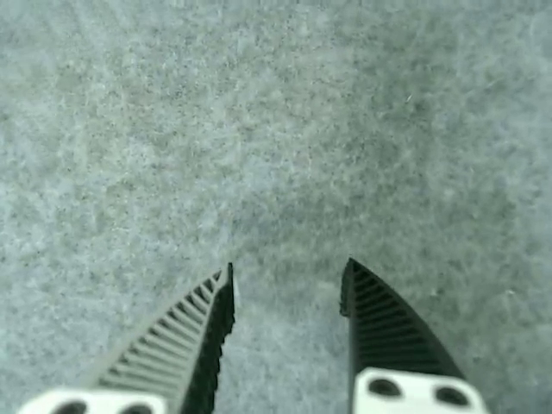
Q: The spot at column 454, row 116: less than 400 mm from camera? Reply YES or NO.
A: YES
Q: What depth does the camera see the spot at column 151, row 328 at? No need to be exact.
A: 94 mm
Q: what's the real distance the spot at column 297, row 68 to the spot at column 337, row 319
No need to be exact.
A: 102 mm
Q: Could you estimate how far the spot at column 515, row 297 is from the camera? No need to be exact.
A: 148 mm
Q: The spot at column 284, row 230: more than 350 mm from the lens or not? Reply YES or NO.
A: NO
